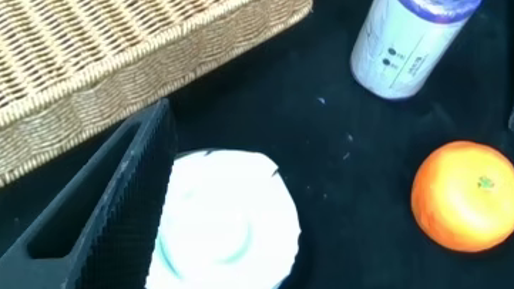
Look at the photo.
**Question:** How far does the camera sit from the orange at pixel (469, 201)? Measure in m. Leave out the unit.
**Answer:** 0.295

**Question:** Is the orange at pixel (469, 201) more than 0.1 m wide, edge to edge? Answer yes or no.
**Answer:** No.

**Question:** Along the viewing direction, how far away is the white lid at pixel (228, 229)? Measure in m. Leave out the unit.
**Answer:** 0.280

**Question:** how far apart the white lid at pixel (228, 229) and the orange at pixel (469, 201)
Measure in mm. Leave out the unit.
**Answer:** 154

